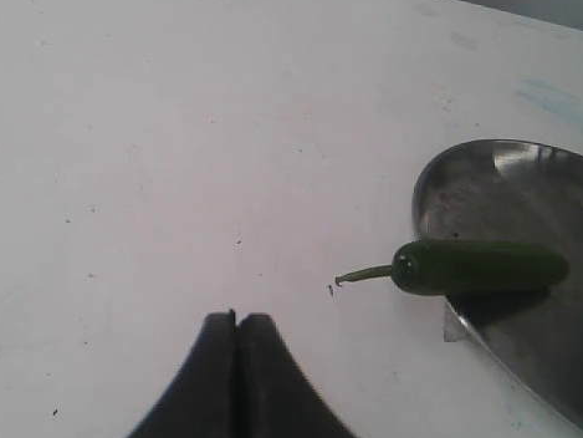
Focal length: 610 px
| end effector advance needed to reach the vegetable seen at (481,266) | 0.192 m. |
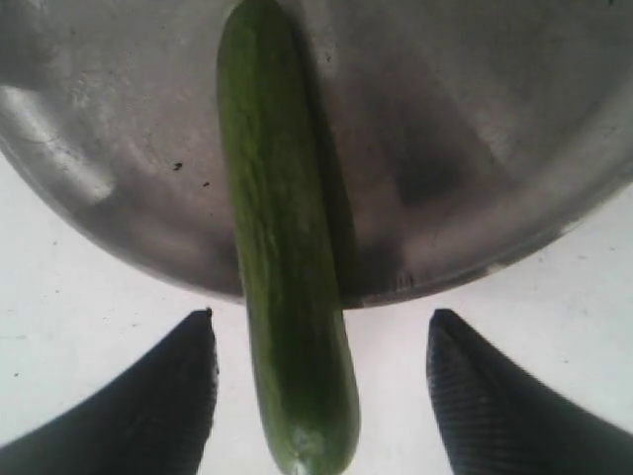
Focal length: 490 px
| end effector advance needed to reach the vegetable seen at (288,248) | 0.038 m. |
